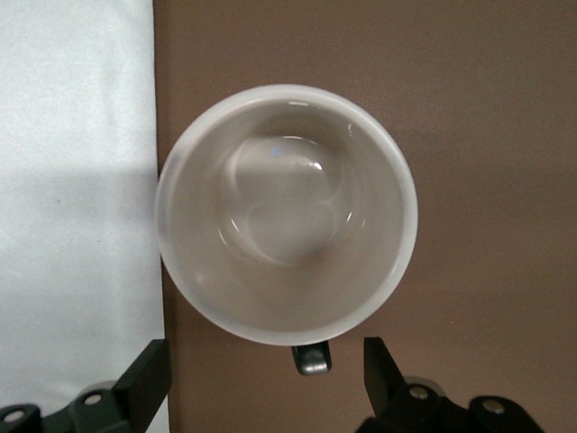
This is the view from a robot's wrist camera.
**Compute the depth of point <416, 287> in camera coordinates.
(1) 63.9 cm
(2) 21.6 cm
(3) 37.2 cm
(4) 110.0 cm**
(2) 21.6 cm

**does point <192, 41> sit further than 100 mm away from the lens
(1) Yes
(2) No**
(1) Yes

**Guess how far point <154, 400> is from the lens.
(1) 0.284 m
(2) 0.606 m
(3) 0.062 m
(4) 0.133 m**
(4) 0.133 m

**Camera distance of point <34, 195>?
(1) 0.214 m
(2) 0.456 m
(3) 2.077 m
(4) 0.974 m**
(1) 0.214 m

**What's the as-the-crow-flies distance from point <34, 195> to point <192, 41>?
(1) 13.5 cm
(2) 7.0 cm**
(1) 13.5 cm

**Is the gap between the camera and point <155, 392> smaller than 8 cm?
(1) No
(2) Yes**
(1) No

